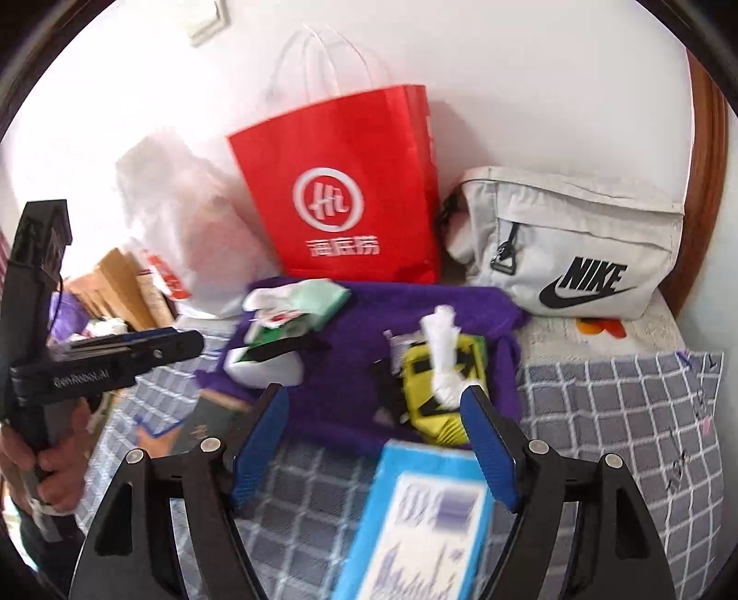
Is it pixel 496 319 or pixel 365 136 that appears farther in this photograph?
pixel 496 319

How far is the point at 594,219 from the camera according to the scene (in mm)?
237

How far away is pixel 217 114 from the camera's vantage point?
0.344m

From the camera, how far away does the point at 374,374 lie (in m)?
0.315

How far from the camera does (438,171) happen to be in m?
0.367

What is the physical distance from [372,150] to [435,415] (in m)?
0.266

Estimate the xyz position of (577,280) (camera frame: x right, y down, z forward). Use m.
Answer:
(0.236, -0.039, 0.270)

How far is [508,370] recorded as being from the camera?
0.836 ft

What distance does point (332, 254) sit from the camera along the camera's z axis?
0.371 m

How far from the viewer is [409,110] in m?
0.223

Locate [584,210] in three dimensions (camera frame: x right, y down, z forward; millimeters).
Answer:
(234, -116, 238)

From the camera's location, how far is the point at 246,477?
6.7 cm

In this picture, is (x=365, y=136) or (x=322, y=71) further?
(x=322, y=71)

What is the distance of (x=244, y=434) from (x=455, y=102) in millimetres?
414

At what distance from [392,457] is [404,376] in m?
0.091

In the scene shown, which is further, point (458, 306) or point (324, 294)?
point (324, 294)

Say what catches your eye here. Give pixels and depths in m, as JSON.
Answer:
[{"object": "blue packet", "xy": [428, 516], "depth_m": 0.156}, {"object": "crumpled white tissue", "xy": [442, 350], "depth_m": 0.241}, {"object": "grey Nike bag", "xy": [576, 258], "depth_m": 0.258}, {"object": "yellow pouch", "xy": [437, 410], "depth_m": 0.240}]

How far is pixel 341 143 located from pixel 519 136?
24.9 cm
